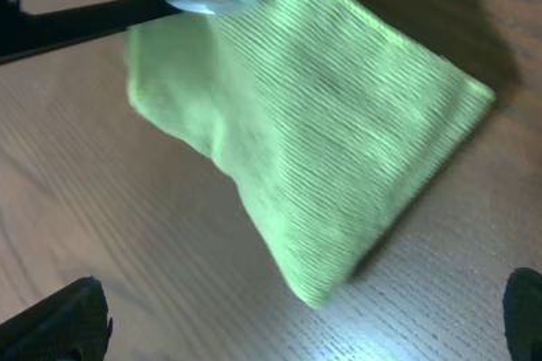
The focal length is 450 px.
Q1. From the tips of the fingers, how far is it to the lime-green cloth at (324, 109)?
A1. ~10 centimetres

